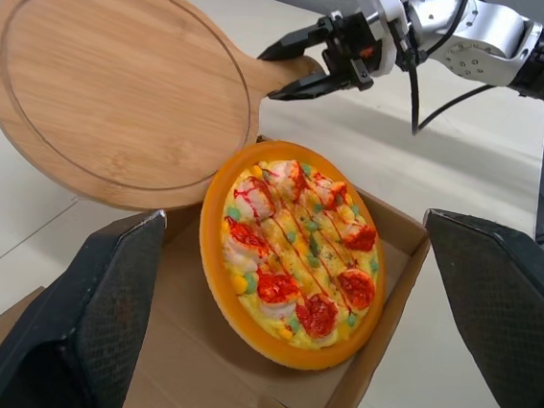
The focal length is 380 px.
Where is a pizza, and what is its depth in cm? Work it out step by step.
Position in the image: (290, 248)
Endpoints: (240, 152), (344, 360)
Size in the image = √((344 − 240)² + (360 − 152)²) = 233 px
Physical size ≈ 15.9 cm
Distance = focal length × physical size ÷ size in the image = 380 × 15.9 ÷ 233 = 25.9 cm
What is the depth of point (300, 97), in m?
0.35
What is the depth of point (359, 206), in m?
0.31
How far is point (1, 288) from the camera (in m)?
0.29
